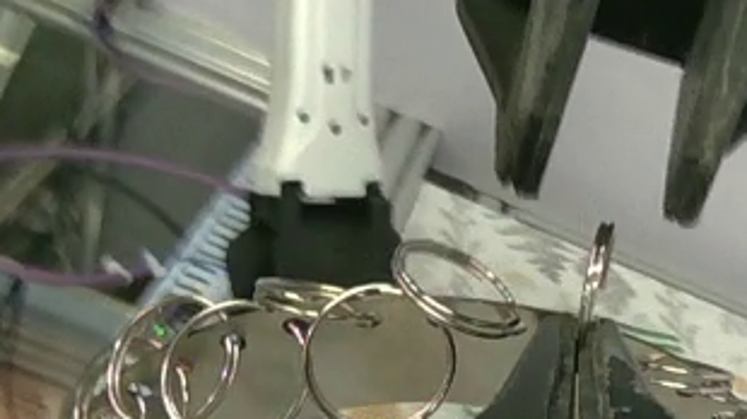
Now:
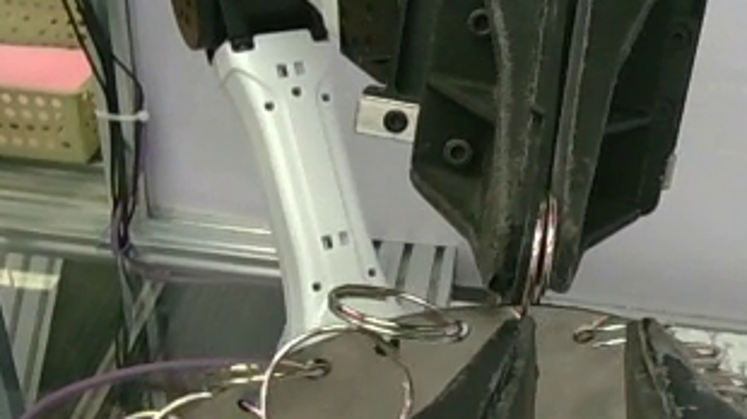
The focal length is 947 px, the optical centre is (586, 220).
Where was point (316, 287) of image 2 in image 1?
[304, 118]
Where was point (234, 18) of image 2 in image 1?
out of view
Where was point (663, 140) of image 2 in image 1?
moved
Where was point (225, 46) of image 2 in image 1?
out of view
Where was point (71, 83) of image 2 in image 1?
out of view
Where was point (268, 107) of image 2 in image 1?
out of view
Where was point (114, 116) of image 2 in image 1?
out of view
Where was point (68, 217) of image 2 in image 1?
out of view
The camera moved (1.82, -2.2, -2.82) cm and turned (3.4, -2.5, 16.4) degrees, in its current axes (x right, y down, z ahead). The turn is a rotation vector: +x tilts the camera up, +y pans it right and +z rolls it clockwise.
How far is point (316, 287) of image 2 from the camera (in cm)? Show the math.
Same point in image 1: (304, 118)
Lens distortion: small
Corrected for the turn = (304, 118) rotated by (-3.4, 2.5, -16.4) degrees = (339, 251)
Parallax in y = 251 − 287 = -36 px
Pixels from centre = 251 − 220 = 31 px
Depth = (focal length × move down − pixels from centre × move ahead) ÷ parallax = (947 × (-2.2) − 31 × (-2.82)) ÷ (-36) = (-2083.4 − (-87.42)) ÷ (-36) = -1995.98 ÷ (-36) = 55.4 cm
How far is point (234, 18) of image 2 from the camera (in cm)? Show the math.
Same point in image 1: out of view, so can't triangulate
Depth by eye ≈ 53.0 cm
